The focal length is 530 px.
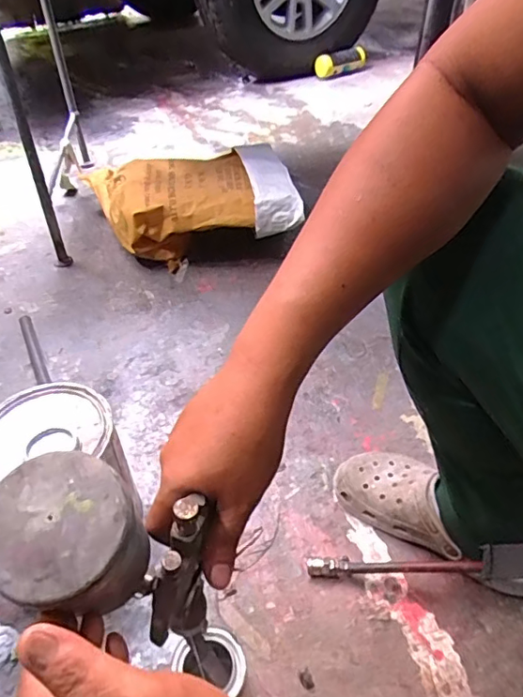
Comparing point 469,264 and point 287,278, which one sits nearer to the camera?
point 287,278

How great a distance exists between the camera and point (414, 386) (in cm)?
47.5

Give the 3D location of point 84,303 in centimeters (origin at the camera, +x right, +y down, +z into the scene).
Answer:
(-37.9, -9.7, 112.5)

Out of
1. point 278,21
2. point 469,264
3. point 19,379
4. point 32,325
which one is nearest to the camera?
point 469,264

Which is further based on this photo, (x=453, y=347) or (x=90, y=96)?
(x=90, y=96)

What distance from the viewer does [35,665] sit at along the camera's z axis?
223mm

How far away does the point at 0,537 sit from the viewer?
0.27 meters

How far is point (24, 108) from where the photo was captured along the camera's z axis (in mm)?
2244

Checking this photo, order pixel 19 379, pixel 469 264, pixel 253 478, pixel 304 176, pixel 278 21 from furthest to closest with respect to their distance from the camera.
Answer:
pixel 278 21
pixel 304 176
pixel 19 379
pixel 469 264
pixel 253 478

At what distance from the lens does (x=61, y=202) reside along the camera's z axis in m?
1.46

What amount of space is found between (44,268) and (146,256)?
0.25 m

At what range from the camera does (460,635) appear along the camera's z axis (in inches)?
25.25

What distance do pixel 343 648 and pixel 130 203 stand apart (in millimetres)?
933

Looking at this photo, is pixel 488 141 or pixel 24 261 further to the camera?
pixel 24 261

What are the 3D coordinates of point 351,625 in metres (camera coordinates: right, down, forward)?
(0.108, 0.334, 0.653)

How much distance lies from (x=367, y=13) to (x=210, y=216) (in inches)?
58.61

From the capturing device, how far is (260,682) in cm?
61.1

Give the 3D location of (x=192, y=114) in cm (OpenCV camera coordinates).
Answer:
(-24.8, -84.3, 189.1)

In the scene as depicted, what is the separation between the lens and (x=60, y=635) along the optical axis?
0.756ft

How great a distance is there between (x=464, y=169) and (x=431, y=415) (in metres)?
0.24

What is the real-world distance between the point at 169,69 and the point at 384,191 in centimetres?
224.7

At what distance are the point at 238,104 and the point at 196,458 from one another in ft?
6.06

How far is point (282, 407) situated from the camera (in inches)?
13.52
